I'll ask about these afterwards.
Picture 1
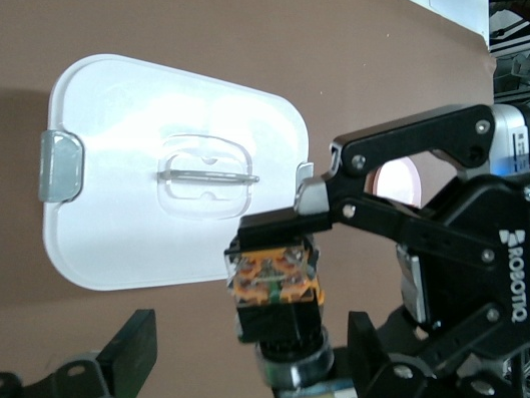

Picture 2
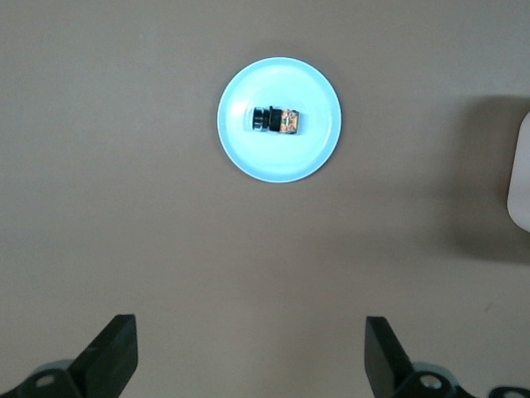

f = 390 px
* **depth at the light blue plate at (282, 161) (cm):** 60.0
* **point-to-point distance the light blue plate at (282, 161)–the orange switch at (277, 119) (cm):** 7.0
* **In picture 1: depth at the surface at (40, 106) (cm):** 48.1
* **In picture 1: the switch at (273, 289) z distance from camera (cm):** 15.8
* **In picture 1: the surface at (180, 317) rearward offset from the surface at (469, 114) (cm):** 45.5
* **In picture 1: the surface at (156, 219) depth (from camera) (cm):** 41.4
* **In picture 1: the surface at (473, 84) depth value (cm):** 119.6
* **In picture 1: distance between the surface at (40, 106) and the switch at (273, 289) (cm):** 45.4
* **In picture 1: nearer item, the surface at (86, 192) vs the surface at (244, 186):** surface at (86, 192)
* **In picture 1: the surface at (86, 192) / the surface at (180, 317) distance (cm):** 29.8
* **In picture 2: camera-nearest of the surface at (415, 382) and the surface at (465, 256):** surface at (415, 382)
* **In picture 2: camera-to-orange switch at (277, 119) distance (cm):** 56.3
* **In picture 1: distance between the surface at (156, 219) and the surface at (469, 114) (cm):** 33.6
